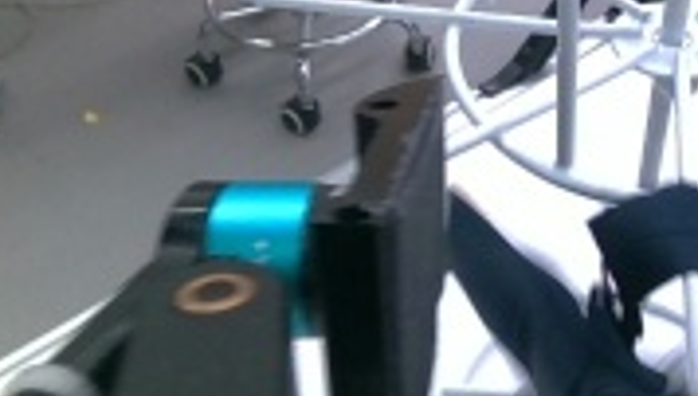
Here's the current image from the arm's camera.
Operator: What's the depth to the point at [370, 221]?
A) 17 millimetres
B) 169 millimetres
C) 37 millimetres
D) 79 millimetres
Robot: D
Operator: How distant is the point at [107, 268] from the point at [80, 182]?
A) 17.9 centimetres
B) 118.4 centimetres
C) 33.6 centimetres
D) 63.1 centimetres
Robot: A
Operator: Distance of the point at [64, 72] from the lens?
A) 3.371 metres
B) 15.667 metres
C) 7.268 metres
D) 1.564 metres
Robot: D
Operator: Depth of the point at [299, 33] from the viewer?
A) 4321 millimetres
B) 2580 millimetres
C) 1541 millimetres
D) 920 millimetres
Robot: C
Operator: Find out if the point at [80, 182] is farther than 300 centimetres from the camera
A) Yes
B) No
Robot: B
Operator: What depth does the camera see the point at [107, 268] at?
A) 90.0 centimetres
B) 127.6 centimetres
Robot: B
